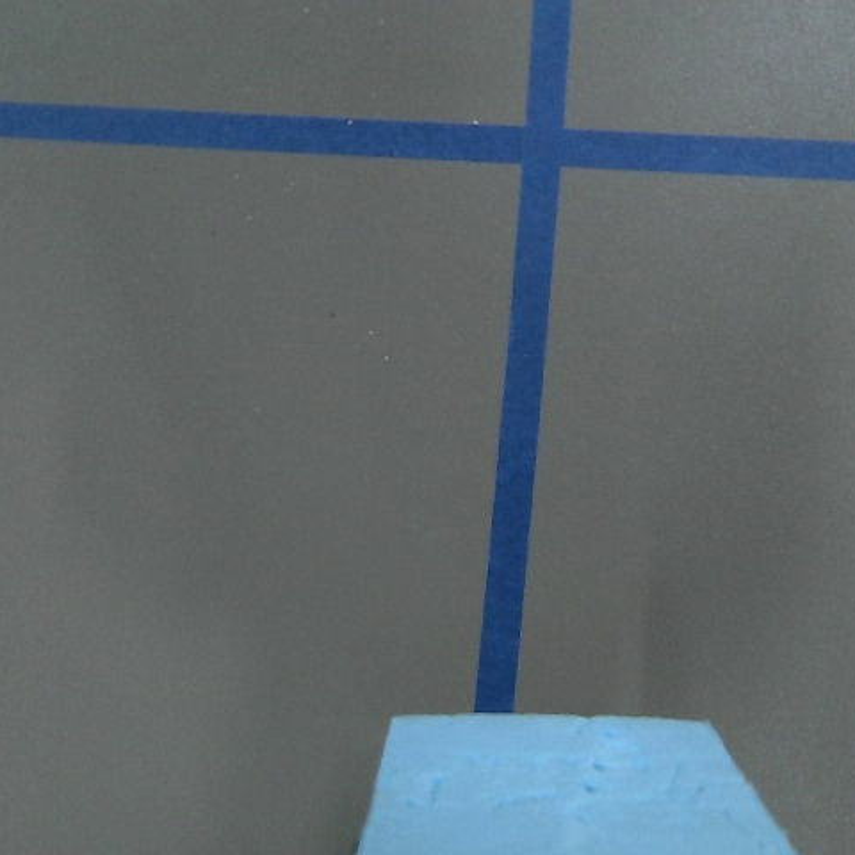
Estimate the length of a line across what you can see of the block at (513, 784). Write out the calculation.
Real span ≈ 5.8 cm
Edge pixels: (376, 784), (749, 784)
Span in the image = 749 − 376 = 373 px
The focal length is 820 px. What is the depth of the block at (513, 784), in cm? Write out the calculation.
Depth = focal length × real span ÷ span in the image = 820 × 5.8 ÷ 373 = 12.8 cm
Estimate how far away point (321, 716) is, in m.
0.197
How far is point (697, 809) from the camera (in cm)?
12.2
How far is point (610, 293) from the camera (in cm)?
19.7
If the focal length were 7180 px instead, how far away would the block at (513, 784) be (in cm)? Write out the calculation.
Depth = focal length × real span ÷ span in the image = 7180 × 5.8 ÷ 373 = 111.6 cm
